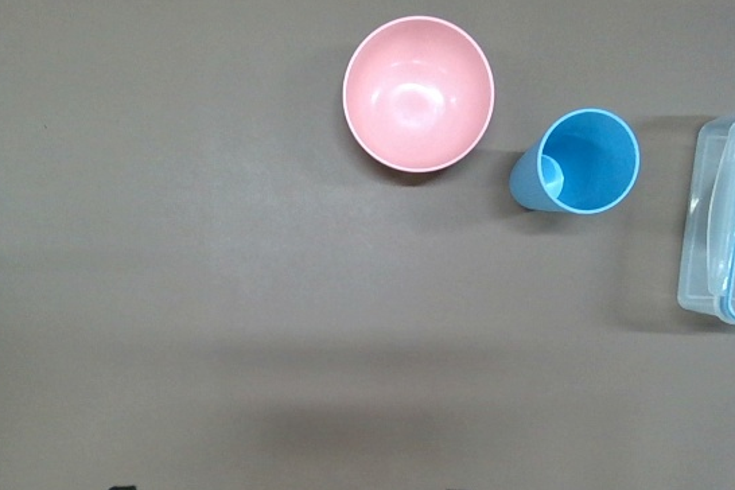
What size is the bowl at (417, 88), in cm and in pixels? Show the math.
Real size ≈ 13.3 cm
Edges: (418, 16), (418, 171)
Size in the image = 171 - 16 = 155 px
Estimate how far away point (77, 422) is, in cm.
54.1
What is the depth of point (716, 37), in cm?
51.0
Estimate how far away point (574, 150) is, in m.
0.48
